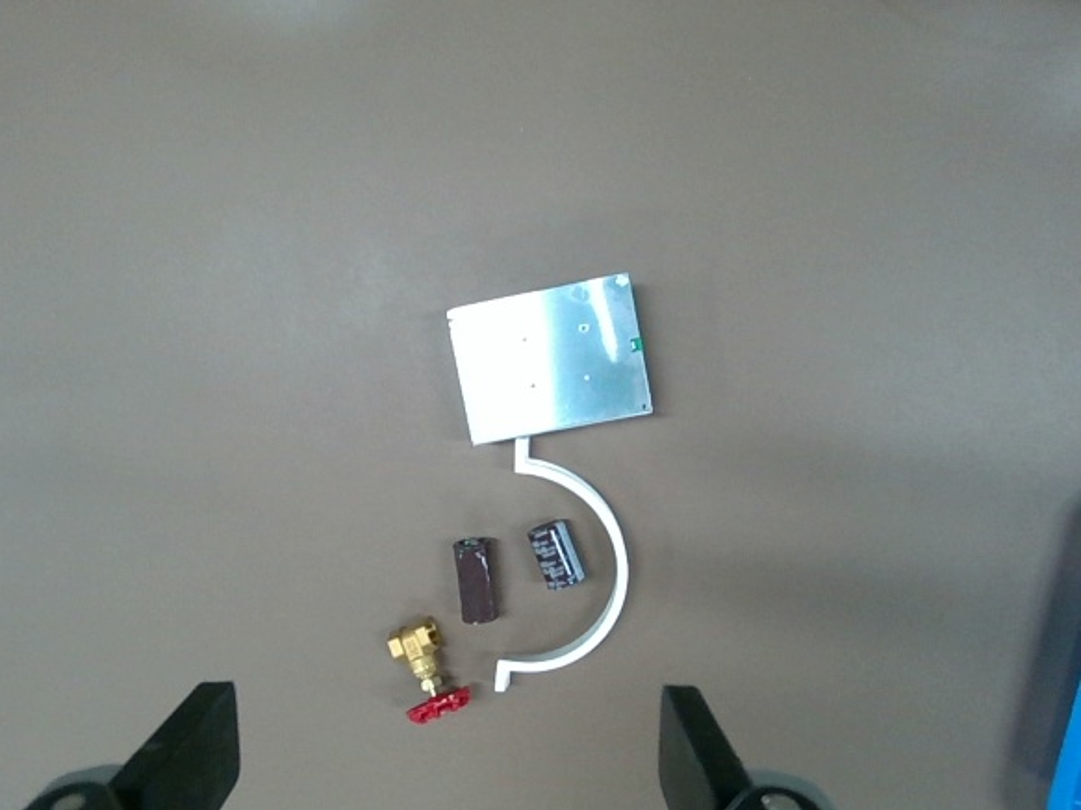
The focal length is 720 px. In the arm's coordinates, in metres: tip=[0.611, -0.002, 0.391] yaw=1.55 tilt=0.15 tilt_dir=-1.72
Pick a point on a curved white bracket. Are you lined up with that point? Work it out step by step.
Curved white bracket: at (547, 471)
Going straight down, the gripper lands at: (555, 497)
Gap right in the picture: about -0.003 m
Gap up in the picture: about 0.022 m
Picture right, in the arm's axes = (cos(yaw), sin(yaw)) = (cos(1.55), sin(1.55)) = (0.021, 1.000)
Picture up, in the arm's axes = (-sin(yaw), cos(yaw)) = (-1.000, 0.021)
Move = gap right * picture right + gap up * picture up = -0.003 * (0.021, 1.000) + 0.022 * (-1.000, 0.021) = (-0.022, -0.003) m
Goal = tip + move = (0.611, -0.002) + (-0.022, -0.003) = (0.589, -0.005) m
Distance to move = sqrt((-0.022)^2 + (-0.003)^2) = 0.022 m
Lined up (within 0.02 m)? 0.022 >= 0.02, so no
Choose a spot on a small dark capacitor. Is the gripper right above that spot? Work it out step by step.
Small dark capacitor: at (477, 597)
Going straight down, the gripper lands at: (555, 497)
Gap right in the picture: about -0.060 m
Gap up in the picture: about -0.077 m
Picture right, in the arm's axes = (cos(yaw), sin(yaw)) = (cos(1.55), sin(1.55)) = (0.021, 1.000)
Picture up, in the arm's axes = (-sin(yaw), cos(yaw)) = (-1.000, 0.021)
Move = gap right * picture right + gap up * picture up = -0.060 * (0.021, 1.000) + (-0.077) * (-1.000, 0.021) = (0.076, -0.062) m
Goal = tip + move = (0.611, -0.002) + (0.076, -0.062) = (0.687, -0.064) m
Distance to move = sqrt(0.076^2 + (-0.062)^2) = 0.098 m
Lined up (within 0.02 m)? 0.098 >= 0.02, so no
